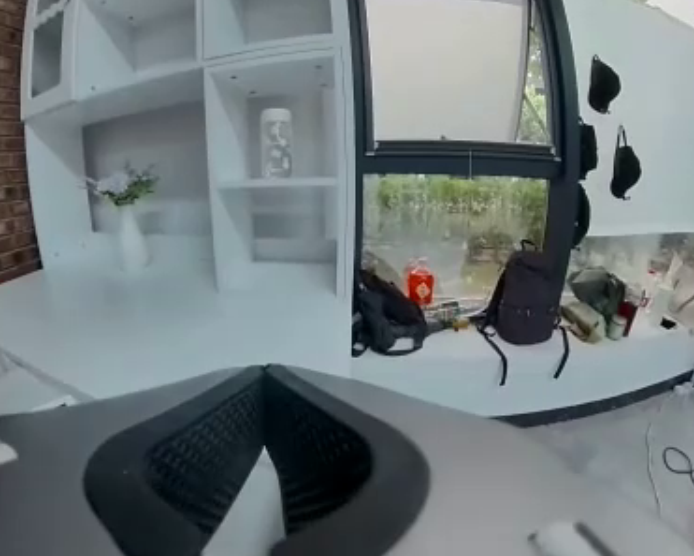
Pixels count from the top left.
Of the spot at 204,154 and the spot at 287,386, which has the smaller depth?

The spot at 287,386.

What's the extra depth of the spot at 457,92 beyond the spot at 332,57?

657 millimetres.

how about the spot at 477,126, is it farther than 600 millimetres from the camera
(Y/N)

Y.

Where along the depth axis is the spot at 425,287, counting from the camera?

1249 millimetres.

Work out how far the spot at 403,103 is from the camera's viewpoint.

1087 millimetres.

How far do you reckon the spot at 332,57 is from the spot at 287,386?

548 millimetres.

